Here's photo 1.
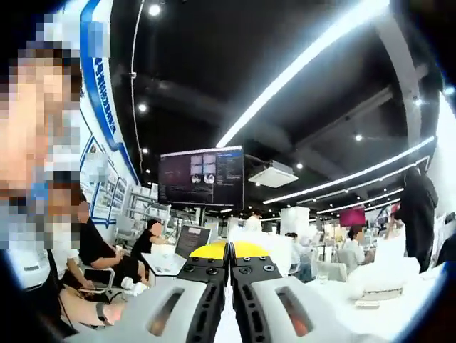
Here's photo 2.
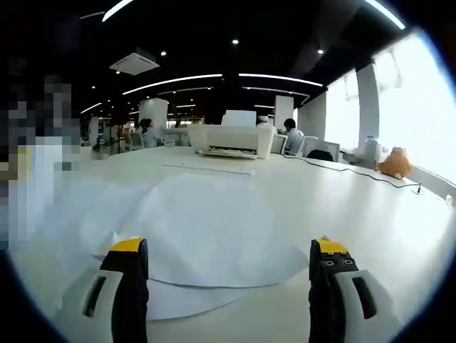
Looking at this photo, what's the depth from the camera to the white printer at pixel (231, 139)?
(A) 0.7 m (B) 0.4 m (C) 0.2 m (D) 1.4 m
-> (A) 0.7 m
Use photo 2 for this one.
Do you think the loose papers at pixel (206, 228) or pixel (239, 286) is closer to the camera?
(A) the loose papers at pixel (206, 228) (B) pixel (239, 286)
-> (B) pixel (239, 286)
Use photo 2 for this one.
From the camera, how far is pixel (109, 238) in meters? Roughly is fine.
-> 0.1 m.
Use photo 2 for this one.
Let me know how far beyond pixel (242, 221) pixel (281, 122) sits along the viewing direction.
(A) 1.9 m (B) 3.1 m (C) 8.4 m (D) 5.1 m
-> (D) 5.1 m
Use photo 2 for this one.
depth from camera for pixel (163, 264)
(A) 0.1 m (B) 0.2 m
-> (A) 0.1 m
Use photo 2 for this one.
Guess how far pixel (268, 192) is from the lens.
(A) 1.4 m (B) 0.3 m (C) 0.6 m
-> (B) 0.3 m
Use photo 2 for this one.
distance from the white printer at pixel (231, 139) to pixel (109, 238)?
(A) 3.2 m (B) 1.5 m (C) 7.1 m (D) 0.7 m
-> (D) 0.7 m
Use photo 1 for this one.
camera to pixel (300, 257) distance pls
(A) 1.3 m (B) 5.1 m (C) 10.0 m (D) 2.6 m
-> (D) 2.6 m
